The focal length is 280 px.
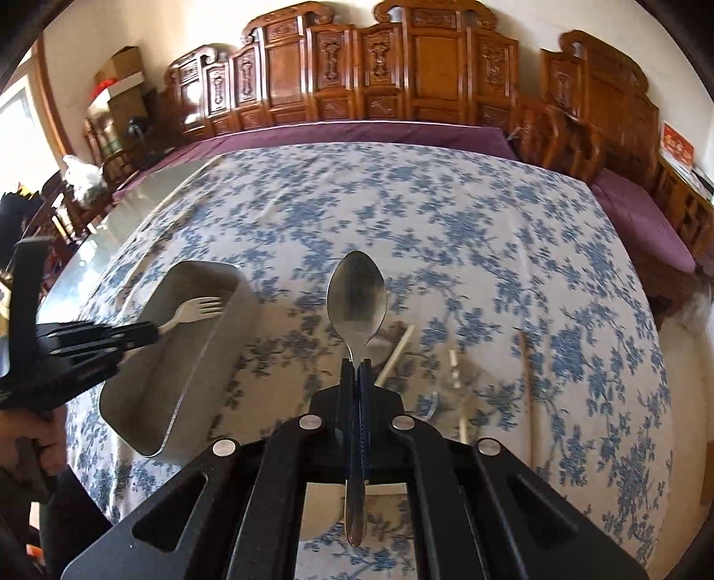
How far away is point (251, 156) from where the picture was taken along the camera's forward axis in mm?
599

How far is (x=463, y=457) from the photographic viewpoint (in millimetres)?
69

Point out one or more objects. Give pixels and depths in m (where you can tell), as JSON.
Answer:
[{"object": "fork", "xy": [196, 308], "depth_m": 0.235}, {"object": "tray", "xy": [192, 370]}, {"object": "metal spoon", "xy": [355, 296], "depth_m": 0.136}]

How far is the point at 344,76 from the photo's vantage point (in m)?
0.924

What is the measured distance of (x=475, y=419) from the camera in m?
0.201

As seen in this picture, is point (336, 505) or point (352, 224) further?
point (352, 224)

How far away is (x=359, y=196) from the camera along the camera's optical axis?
16.17 inches

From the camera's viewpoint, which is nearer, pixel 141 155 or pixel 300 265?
pixel 300 265

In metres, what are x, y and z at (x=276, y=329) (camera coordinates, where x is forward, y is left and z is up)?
(0.278, 0.082, -0.029)

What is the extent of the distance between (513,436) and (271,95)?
154.9 cm

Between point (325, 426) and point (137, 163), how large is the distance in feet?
6.568

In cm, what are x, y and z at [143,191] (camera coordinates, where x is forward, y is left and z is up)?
(64.3, 68.9, 35.6)

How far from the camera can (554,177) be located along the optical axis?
1.427 ft

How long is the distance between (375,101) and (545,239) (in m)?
1.035

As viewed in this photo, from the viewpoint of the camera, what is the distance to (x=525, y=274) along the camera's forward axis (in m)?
0.288

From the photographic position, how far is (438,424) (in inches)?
8.04

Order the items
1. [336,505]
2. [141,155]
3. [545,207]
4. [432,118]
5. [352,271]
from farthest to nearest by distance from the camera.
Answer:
[141,155], [432,118], [545,207], [336,505], [352,271]

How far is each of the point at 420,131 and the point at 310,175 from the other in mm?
646
